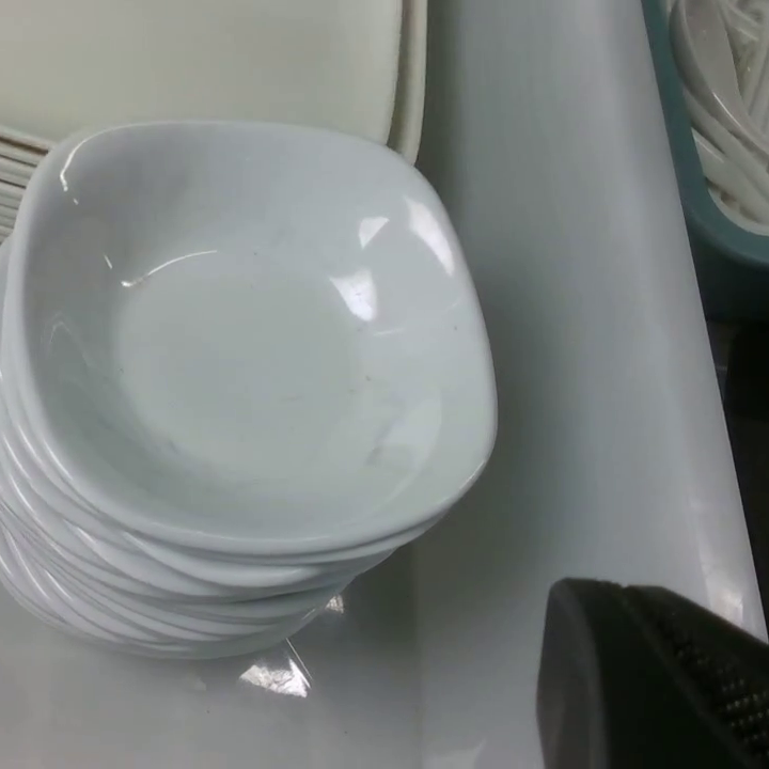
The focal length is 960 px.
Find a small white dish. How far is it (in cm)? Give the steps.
Position in the image: (283, 434)
Opposite edges: (2, 338), (485, 338)
Apparent size = 485 − 2 = 483 px
Physical size ≈ 12.7 cm
Distance = focal length × physical size / apparent size = 960 × 12.7 / 483 = 25.2 cm
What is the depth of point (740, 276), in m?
0.399
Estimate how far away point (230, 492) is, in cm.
24.0
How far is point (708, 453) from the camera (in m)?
0.259
